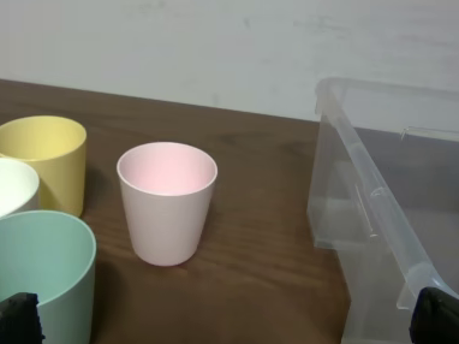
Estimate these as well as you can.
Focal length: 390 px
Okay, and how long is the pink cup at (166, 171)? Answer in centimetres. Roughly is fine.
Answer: Around 10cm
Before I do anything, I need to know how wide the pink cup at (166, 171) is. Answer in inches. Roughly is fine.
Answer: Around 3in
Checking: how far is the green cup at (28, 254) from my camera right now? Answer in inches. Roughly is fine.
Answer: Around 10in
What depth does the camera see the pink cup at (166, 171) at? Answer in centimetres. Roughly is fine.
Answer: Around 34cm
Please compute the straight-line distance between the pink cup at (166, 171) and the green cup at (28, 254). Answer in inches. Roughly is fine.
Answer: Around 5in
